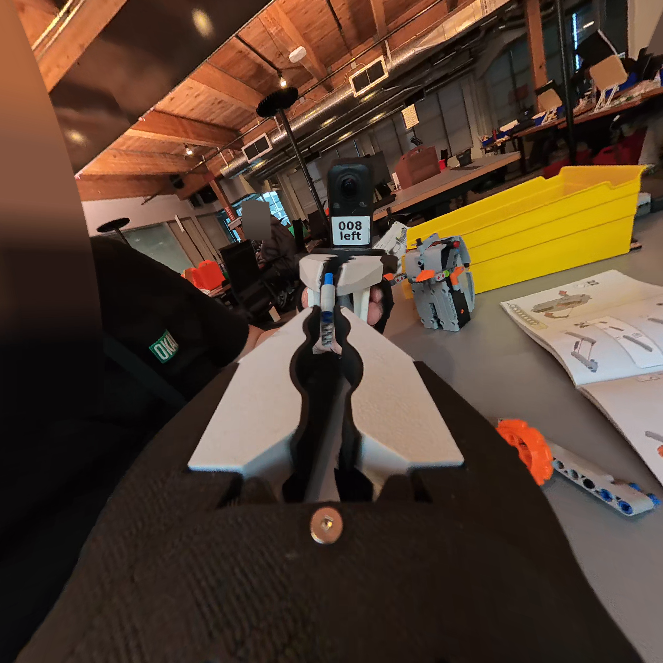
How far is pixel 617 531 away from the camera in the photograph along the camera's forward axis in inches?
5.75

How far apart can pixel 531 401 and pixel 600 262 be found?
0.915ft

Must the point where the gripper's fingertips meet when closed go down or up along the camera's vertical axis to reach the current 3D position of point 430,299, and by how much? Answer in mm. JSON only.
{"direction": "up", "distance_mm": 30}

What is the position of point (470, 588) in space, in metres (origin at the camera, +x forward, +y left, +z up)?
(0.043, -0.021, -0.040)

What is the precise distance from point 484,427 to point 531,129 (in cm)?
469.8

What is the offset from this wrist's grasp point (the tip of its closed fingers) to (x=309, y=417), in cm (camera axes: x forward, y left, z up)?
(15.4, 2.3, -10.8)

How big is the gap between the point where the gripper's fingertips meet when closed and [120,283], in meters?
0.302

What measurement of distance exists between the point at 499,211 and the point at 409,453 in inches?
24.25

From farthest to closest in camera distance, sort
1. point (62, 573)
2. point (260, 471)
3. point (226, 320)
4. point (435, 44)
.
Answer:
1. point (435, 44)
2. point (226, 320)
3. point (62, 573)
4. point (260, 471)

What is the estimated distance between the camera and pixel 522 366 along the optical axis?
0.272 metres

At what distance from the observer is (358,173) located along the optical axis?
0.843 feet

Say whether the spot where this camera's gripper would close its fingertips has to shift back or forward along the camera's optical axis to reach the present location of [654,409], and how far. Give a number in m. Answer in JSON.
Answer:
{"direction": "forward", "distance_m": 0.025}

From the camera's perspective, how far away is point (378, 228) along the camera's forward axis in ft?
6.359

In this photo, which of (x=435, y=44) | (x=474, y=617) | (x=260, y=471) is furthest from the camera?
(x=435, y=44)

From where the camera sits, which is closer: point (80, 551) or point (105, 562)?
point (105, 562)

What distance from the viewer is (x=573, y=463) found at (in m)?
0.170

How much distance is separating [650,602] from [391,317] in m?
0.402

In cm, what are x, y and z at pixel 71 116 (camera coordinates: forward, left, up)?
(284.5, 265.8, 219.5)

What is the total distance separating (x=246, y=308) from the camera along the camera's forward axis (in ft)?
8.022

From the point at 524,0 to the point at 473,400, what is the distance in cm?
758.2

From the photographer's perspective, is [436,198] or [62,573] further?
[436,198]

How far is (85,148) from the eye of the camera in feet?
9.839

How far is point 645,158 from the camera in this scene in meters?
2.582

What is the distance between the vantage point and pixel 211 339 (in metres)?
0.408

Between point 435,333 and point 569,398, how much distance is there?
18.2 centimetres

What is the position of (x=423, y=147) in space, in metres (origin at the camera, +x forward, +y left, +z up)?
(2.444, -0.812, 1.616)

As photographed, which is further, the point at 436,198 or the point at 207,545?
the point at 436,198
